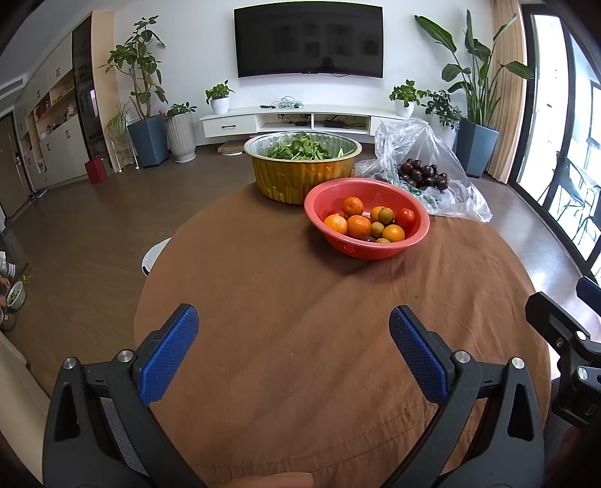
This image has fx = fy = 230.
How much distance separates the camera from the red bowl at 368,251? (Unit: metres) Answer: 0.293 m
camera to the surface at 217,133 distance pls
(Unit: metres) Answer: 1.882 m
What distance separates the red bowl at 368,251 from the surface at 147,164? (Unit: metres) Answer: 2.592 m
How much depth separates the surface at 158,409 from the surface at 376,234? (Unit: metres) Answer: 0.188 m
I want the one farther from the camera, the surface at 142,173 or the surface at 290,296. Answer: the surface at 142,173
